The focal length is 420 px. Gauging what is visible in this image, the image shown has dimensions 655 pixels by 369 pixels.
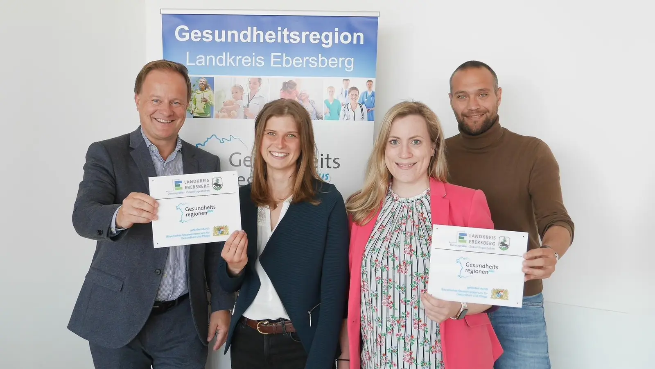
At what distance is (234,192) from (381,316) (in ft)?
2.97

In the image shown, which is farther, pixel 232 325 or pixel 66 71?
pixel 66 71

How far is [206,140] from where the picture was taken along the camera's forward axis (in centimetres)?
311

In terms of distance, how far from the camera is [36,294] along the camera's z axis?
338 cm

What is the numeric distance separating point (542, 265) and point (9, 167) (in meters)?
3.70

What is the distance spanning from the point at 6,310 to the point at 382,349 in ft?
10.2

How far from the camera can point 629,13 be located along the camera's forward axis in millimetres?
3100

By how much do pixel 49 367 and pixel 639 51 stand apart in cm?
522

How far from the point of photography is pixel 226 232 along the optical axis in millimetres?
2033

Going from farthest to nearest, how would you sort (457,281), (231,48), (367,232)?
(231,48), (367,232), (457,281)

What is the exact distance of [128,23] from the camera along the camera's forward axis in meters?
3.47

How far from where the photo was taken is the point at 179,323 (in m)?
2.33

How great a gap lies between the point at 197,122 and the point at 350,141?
1131mm

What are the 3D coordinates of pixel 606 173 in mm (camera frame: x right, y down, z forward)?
(2114, -85, 3195)

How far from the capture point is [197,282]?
7.73 ft

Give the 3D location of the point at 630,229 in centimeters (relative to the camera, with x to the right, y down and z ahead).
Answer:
(229, 34, 318)

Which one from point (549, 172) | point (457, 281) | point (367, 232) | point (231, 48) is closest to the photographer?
point (457, 281)

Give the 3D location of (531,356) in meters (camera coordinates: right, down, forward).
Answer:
(1.24, 1.04, 2.55)

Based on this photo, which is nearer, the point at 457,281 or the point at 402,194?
the point at 457,281

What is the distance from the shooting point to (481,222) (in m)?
1.96

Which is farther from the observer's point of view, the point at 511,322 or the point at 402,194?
the point at 511,322

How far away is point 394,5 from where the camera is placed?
3.38 metres

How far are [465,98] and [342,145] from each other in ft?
2.98
